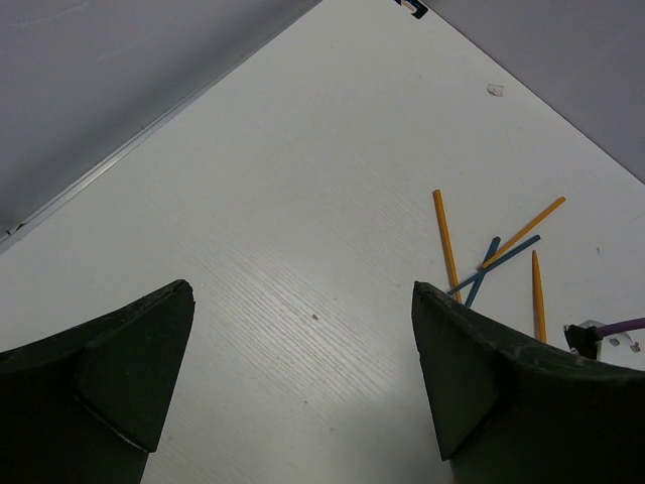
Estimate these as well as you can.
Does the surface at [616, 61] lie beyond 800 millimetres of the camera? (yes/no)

no

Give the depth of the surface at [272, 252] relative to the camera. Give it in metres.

about 0.405 metres

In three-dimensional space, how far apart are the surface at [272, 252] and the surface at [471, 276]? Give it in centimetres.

about 23.1 centimetres

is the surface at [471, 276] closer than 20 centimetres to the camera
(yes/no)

no

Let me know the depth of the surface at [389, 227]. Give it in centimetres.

about 45.2 centimetres

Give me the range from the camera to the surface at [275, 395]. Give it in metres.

about 0.361 metres

